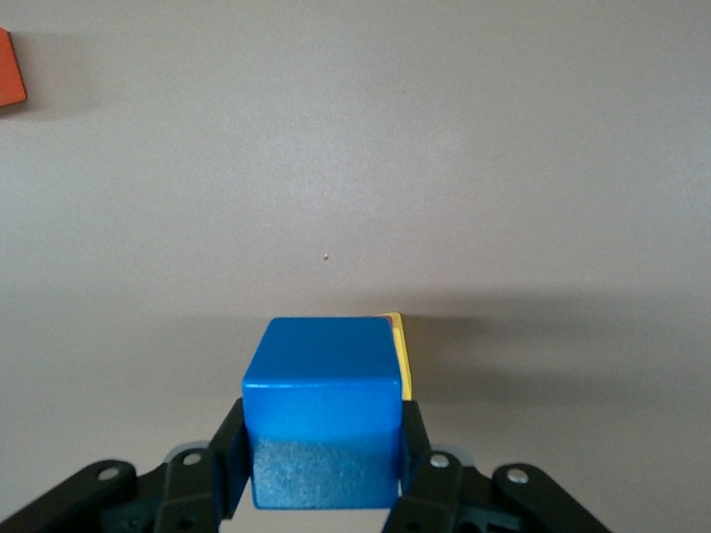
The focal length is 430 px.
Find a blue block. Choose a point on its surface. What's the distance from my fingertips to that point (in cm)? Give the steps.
Where the fingertips would meet: pixel (330, 424), depth ≈ 16.4 cm
Blue block: pixel (322, 383), depth ≈ 13.0 cm
Ahead = object depth - fingertip depth = 13.0 - 16.4 = -3.4 cm
Right of the fingertips ≈ 0.0 cm
Down from the fingertips ≈ -2.5 cm
Total distance = √(ahead² + right² + down²) = √((-3.4)² + 0.0² + (-2.5)²) = 4.2 cm
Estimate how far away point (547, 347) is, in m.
0.287
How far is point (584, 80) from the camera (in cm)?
27.0
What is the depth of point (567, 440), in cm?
29.2
